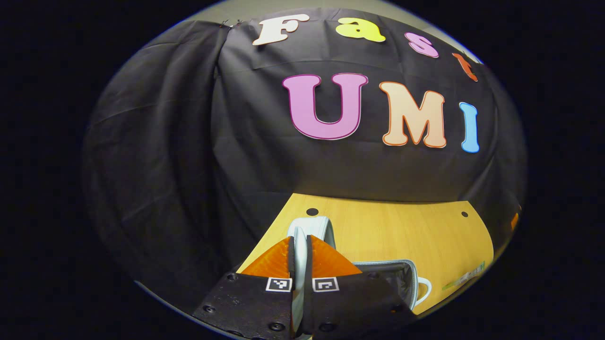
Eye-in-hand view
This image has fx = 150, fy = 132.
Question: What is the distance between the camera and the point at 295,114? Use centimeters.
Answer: 57.0 centimeters.

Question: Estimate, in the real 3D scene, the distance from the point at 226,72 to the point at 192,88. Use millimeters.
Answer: 201 millimeters.

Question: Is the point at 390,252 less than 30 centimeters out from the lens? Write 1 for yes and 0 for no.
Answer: 0

